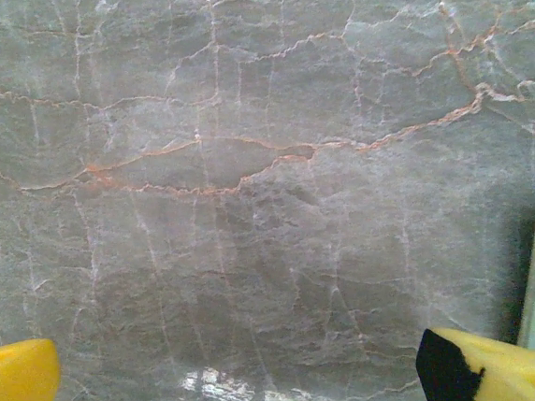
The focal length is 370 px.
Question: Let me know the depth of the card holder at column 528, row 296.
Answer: 111 mm

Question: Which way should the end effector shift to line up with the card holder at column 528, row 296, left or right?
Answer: right

